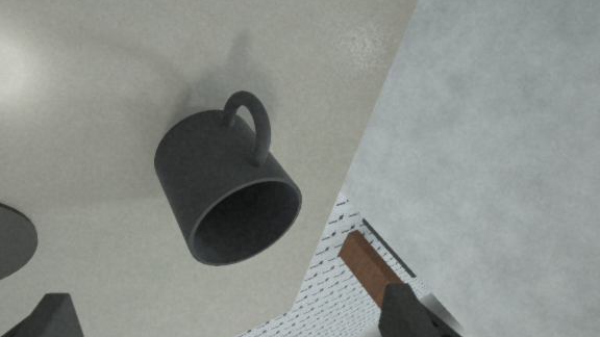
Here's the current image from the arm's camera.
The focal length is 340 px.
The distance separating the mug at pixel (220, 169) from the fingertips is 13.7 centimeters.
The distance from the camera to the spot at pixel (257, 258) is 46.4 centimeters.
In the wrist camera view, aligning the jaws with the spot at pixel (9, 48) takes a move of 12.2 centimeters left and 5.9 centimeters up.
Relative to the end effector, the spot at pixel (336, 169) falls on the right.
